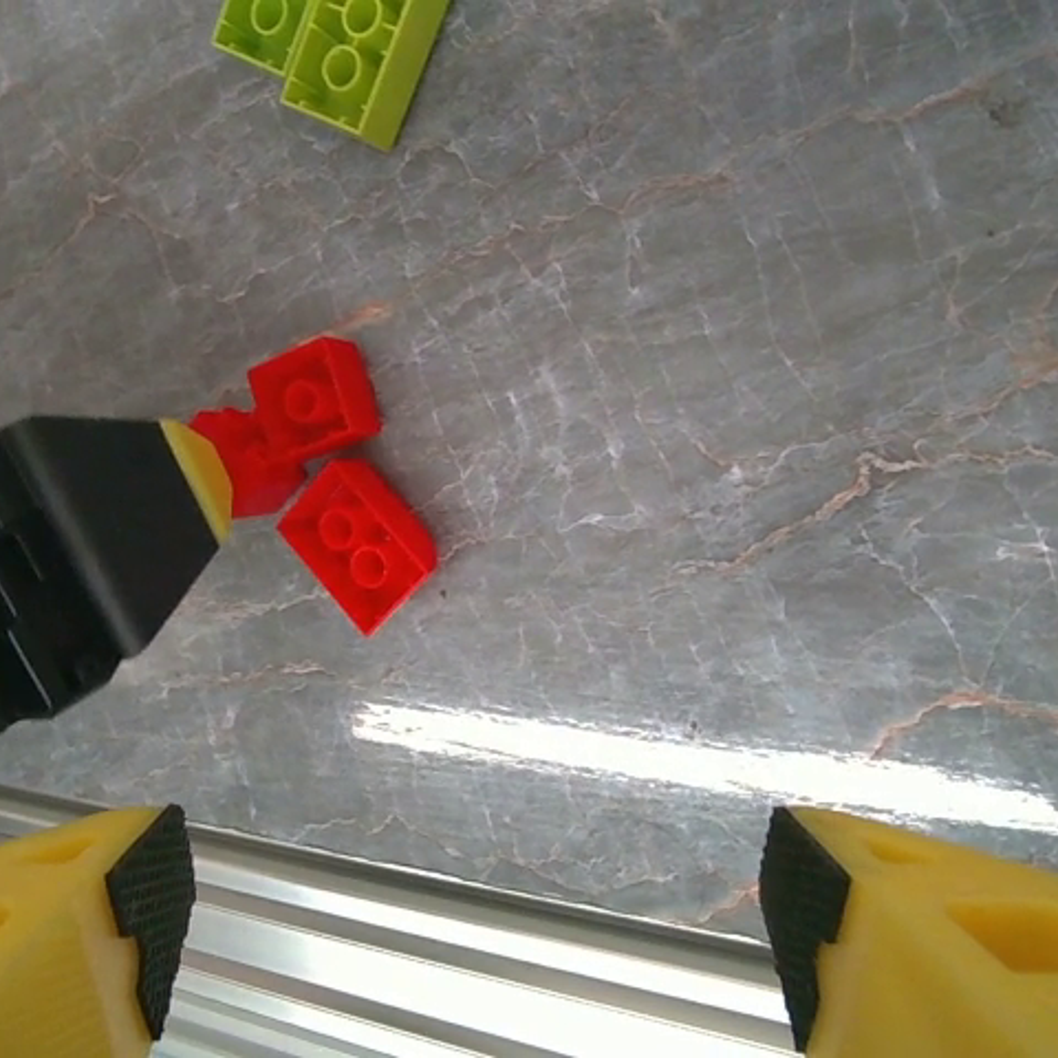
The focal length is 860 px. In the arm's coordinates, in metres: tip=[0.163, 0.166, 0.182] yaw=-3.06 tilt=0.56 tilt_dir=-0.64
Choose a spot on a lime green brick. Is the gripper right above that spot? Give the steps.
Lime green brick: pixel (358, 60)
Spot straight below the gripper: (726, 593)
Offset right in the picture ≈ -0.106 m
Offset up in the picture ≈ 0.156 m
Picture right, in the arm's axes = (cos(yaw), sin(yaw)) = (cos(-3.06), sin(-3.06)) = (-0.997, -0.082)
Picture up, in the arm's axes = (-sin(yaw), cos(yaw)) = (0.082, -0.997)
Move = offset right · picture right + offset up · picture up = -0.106 · (-0.997, -0.082) + 0.156 · (0.082, -0.997) = (0.118, -0.147) m
Target = tip + move = (0.163, 0.166) + (0.118, -0.147) = (0.281, 0.019) m
Distance to move = √(0.118² + (-0.147)²) = 0.189 m
Lined up (within 0.02 m)? 0.189 ≥ 0.02, so no
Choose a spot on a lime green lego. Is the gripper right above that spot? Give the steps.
Lime green lego: pixel (250, 42)
Spot straight below the gripper: (726, 593)
Offset right in the picture ≈ -0.147 m
Offset up in the picture ≈ 0.170 m
Picture right, in the arm's axes = (cos(yaw), sin(yaw)) = (cos(-3.06), sin(-3.06)) = (-0.997, -0.082)
Picture up, in the arm's axes = (-sin(yaw), cos(yaw)) = (0.082, -0.997)
Move = offset right · picture right + offset up · picture up = -0.147 · (-0.997, -0.082) + 0.170 · (0.082, -0.997) = (0.160, -0.157) m
Target = tip + move = (0.163, 0.166) + (0.160, -0.157) = (0.323, 0.009) m
Distance to move = √(0.160² + (-0.157)²) = 0.224 m
Lined up (within 0.02 m)? 0.224 ≥ 0.02, so no
